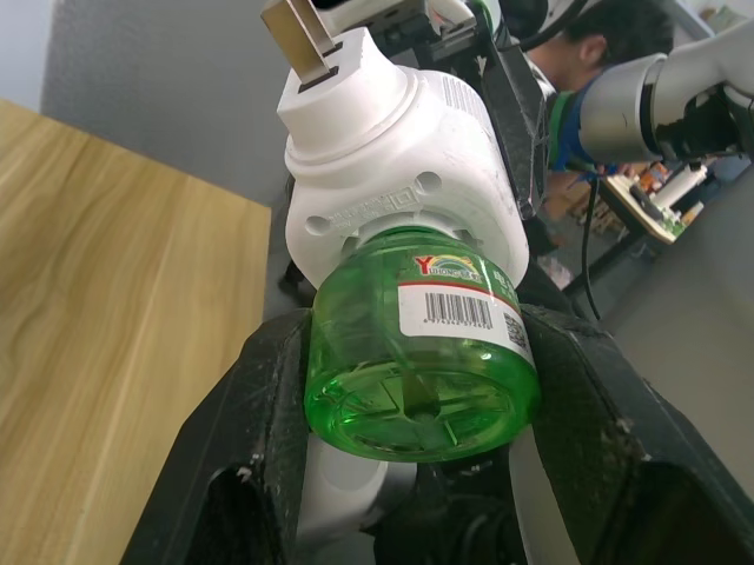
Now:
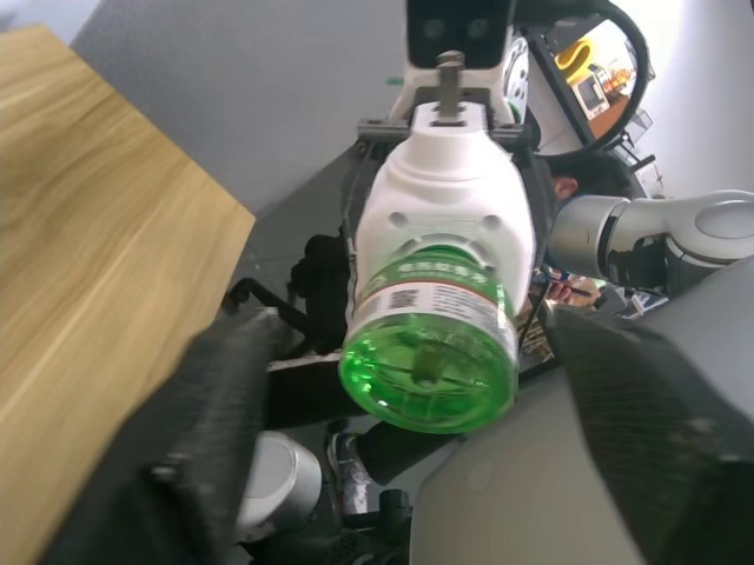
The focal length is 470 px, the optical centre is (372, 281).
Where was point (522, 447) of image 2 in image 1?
hidden
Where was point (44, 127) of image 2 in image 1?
[35, 201]
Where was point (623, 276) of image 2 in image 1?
[681, 149]
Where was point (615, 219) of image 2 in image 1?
[652, 87]
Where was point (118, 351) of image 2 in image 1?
[177, 397]
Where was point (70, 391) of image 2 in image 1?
[145, 452]
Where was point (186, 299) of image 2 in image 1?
[227, 320]
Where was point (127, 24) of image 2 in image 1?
[82, 57]
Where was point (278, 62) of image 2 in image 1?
[240, 37]
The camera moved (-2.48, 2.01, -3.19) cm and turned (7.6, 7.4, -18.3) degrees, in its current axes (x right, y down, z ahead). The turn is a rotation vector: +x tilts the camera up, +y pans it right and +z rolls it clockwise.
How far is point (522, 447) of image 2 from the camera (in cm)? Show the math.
Match in image 1: hidden, so can't triangulate
Depth by eye ≈ 26.1 cm
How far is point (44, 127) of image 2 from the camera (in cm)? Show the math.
Match in image 1: (35, 201)
Lens distortion: small
Corrected for the turn = (35, 201) rotated by (-7.6, -7.4, 18.3) degrees = (-16, 140)
Disparity in x = -16 − 44 = -60 px
Pixels from centre = -16 − 372 = -388 px
Depth = (focal length × move right − pixels from centre × move ahead) ÷ disparity = (470 × (-2.48) − (-388) × (-3.19)) ÷ (-60) = (-1165.6 − 1237.72) ÷ (-60) = -2403.32 ÷ (-60) = 40.1 cm
